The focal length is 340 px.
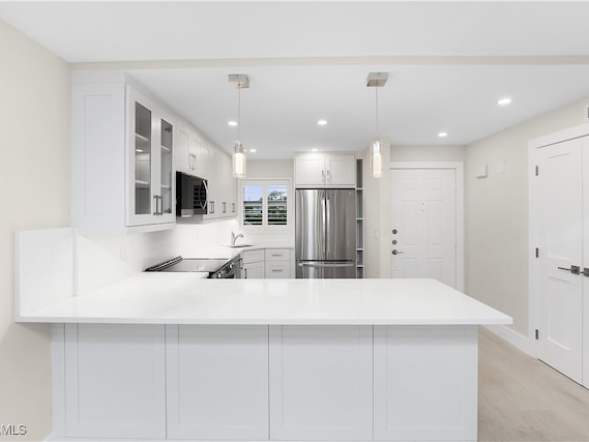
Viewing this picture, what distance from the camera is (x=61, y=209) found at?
2.05 m

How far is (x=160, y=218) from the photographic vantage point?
262 cm

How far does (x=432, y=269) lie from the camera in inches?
187

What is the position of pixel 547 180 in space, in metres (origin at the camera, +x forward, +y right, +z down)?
(3.21, 2.34, -0.38)

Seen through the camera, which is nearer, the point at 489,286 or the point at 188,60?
the point at 188,60

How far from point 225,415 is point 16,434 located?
3.46 ft

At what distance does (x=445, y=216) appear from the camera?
475 cm

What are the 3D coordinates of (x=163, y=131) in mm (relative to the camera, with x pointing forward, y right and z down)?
(2637, -1037, -701)

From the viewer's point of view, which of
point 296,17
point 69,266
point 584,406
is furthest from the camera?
point 584,406

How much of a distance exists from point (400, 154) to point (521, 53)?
105 inches

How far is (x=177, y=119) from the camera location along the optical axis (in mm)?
2940

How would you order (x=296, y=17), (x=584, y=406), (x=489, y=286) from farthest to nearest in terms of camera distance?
(x=489, y=286)
(x=584, y=406)
(x=296, y=17)

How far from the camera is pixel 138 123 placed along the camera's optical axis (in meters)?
2.28

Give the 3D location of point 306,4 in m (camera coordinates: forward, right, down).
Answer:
(1.56, 0.06, -1.00)

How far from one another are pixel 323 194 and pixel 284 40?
126 inches

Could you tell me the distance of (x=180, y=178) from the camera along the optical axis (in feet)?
9.59

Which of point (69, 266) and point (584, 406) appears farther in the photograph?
point (584, 406)

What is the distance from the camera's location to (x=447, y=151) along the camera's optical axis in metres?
4.73

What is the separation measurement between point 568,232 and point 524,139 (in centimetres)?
109

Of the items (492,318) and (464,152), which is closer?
(492,318)

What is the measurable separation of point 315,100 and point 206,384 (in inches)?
85.6

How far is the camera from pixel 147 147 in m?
2.38

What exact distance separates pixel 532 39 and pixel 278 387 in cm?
238
